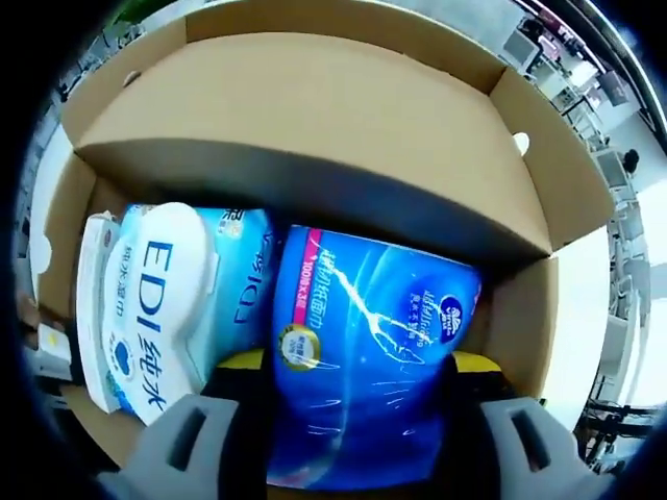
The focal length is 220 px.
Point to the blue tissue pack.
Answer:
[365, 354]

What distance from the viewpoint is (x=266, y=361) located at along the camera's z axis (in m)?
0.081

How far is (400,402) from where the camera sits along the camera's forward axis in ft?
0.249

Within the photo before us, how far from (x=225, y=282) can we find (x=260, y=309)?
0.069 ft

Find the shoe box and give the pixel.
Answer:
(313, 115)

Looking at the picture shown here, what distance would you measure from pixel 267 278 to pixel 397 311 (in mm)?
53

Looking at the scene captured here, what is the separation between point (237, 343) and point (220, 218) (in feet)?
0.168

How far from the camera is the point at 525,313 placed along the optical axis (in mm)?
70

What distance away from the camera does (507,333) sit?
0.078 metres

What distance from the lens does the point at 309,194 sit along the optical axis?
0.071 m

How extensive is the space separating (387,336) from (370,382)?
2.1cm

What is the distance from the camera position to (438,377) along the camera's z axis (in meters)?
0.080

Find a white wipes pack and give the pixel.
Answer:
[156, 302]

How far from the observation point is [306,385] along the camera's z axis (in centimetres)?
7.3

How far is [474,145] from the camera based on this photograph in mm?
75

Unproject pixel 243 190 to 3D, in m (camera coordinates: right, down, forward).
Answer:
(-0.040, -0.024, 0.074)

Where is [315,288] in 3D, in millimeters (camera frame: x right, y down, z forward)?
(-11, 11, 73)
